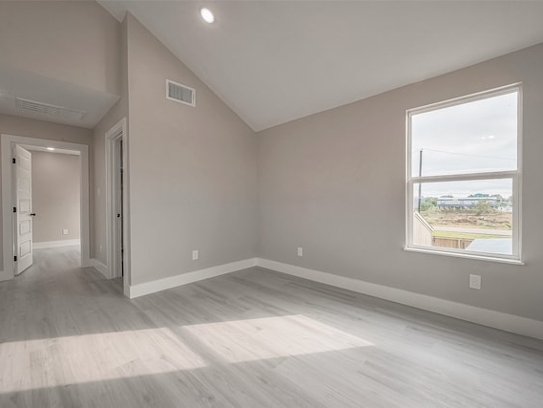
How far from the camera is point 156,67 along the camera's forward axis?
3.27 metres

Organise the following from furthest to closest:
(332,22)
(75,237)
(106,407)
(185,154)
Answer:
(75,237) > (185,154) > (332,22) > (106,407)

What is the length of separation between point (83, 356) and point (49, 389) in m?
0.32

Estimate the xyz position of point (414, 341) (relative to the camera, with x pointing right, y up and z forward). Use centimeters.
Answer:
(120, -114, 202)

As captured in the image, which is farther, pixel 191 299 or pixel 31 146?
pixel 31 146

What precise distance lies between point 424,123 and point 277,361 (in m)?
2.75

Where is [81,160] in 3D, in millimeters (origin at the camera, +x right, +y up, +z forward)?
(-3398, 787, 4528)

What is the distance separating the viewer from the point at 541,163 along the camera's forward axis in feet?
6.51

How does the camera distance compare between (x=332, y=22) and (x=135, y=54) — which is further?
(x=135, y=54)

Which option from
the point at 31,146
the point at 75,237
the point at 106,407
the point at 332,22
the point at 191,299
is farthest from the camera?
the point at 75,237

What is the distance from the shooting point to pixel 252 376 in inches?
65.5

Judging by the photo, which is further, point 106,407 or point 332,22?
point 332,22

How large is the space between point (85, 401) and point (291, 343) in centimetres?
138

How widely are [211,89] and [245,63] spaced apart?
88 cm

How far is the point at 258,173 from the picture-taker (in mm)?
4532

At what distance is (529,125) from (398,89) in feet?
3.99

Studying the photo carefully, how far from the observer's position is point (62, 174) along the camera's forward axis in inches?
258

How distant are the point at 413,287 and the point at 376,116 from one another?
2.01m

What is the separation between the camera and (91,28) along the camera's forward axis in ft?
9.92

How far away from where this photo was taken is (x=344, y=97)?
314 cm

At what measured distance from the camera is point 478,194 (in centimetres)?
236

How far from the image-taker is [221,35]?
9.72 feet

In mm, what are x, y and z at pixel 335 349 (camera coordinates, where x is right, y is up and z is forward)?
(511, -1151, 1947)
